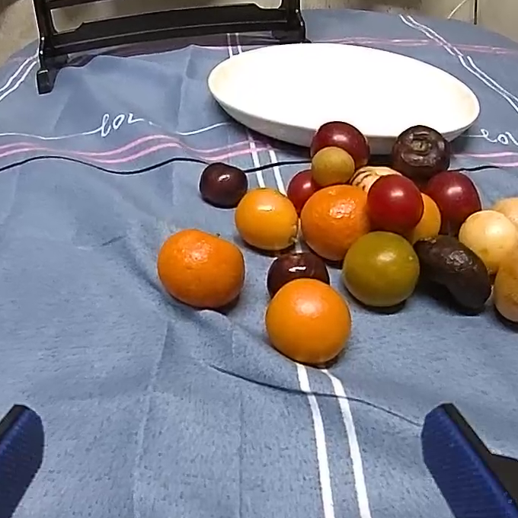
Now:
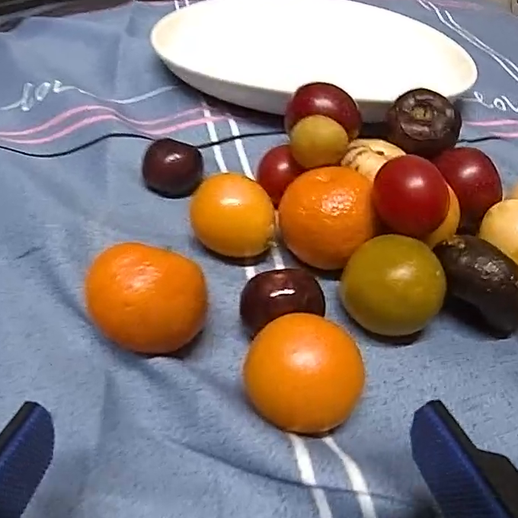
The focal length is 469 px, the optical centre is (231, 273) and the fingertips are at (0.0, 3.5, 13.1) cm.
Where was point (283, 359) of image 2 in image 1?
[291, 304]
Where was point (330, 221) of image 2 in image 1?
[335, 222]
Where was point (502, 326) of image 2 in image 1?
[468, 304]
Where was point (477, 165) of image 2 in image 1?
[460, 185]
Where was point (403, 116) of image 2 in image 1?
[403, 148]
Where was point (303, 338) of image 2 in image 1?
[306, 292]
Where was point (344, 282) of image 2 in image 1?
[344, 266]
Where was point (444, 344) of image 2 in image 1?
[420, 315]
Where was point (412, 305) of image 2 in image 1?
[390, 280]
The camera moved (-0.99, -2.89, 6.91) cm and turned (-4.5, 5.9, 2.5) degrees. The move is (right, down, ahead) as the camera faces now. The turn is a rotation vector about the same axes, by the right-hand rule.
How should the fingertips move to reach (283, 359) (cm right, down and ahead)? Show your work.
Match in image 1: (291, 304)
Lens distortion: small
With the camera's turn undone = (291, 304) rotated by (4.5, -5.9, -2.5) degrees = (243, 265)
Parallax in y = 265 − 359 = -94 px
Pixels from centre = 265 − 273 = -8 px
Depth = (focal length × move down − pixels from centre × move ahead) / parallax = (469 × (-2.89) − (-8) × 6.91) / (-94) = (-1355.41 − (-55.28)) / (-94) = -1300.13 / (-94) = 13.8 cm
Right of the camera = (x − centre x) × depth / focal length = (283 − 231) × 13.8 / 469 = 1.5 cm
Down from the camera = (y − centre y) × depth / focal length = (359 − 273) × 13.8 / 469 = 2.5 cm
Offset = (right, down, depth) − fingertips = (1.5, 2.5, 13.8) − (0.0, 3.5, 13.1) = (1.5, -1.0, 0.7) cm
Is that point where the fingertips would close? maybe
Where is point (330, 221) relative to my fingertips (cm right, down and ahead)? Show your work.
Match in image 1: (335, 222)
Lens distortion: small
With the camera's turn undone = (335, 222) rotated by (4.5, -5.9, -2.5) degrees = (283, 182)
Parallax in x = 283 − 330 = -47 px
Pixels from centre = 283 − 231 = 52 px
Depth = (focal length × move right − pixels from centre × move ahead) / parallax = (469 × (-0.99) − 52 × 6.91) / (-47) = (-464.31 − 359.32) / (-47) = -823.63 / (-47) = 17.5 cm
Right of the camera = (x − centre x) × depth / focal length = (330 − 231) × 17.5 / 469 = 3.7 cm
Down from the camera = (y − centre y) × depth / focal length = (221 − 273) × 17.5 / 469 = -1.9 cm
Offset = (right, down, depth) − fingertips = (3.7, -1.9, 17.5) − (0.0, 3.5, 13.1) = (3.7, -5.4, 4.4) cm
Is that point where the fingertips would close? no
